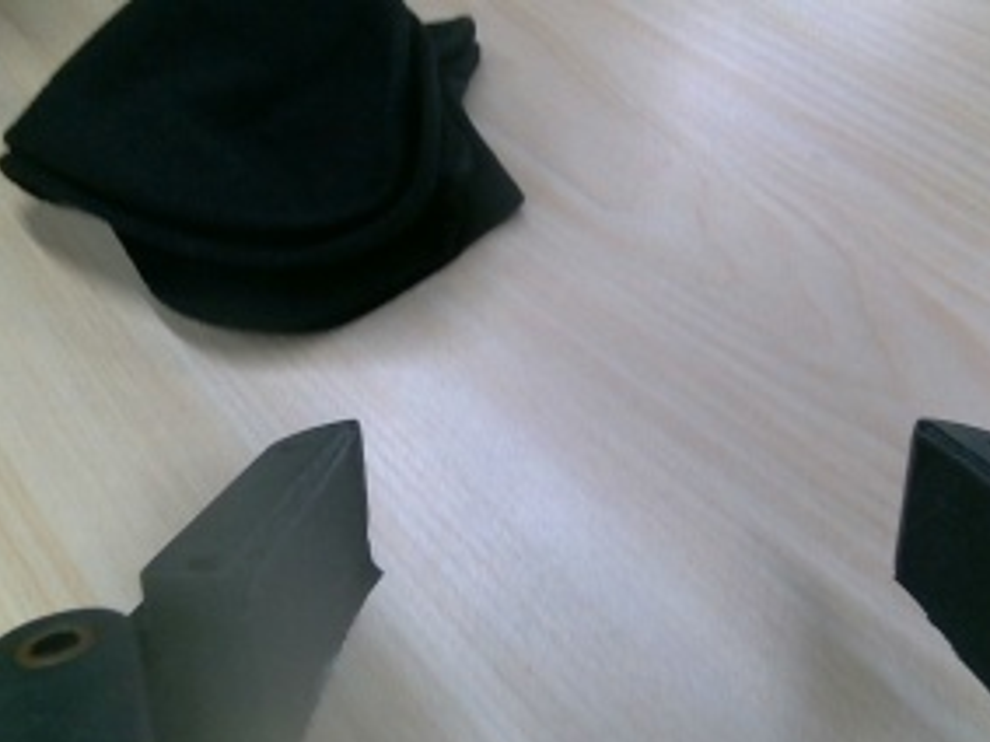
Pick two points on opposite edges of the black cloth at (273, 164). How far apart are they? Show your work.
True span ≈ 10.3 cm
Endpoints: (1, 164), (498, 164)
Span in the image = 498 - 1 = 497 px
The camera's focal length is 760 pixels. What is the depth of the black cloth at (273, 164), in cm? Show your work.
Depth = focal length × true span / span in the image = 760 × 10.3 / 497 = 15.8 cm
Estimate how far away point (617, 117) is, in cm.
18.7
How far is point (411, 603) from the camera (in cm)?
12.2
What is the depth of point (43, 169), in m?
0.151
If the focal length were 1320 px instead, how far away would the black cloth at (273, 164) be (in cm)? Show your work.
Depth = focal length × true span / span in the image = 1320 × 10.3 / 497 = 27.4 cm
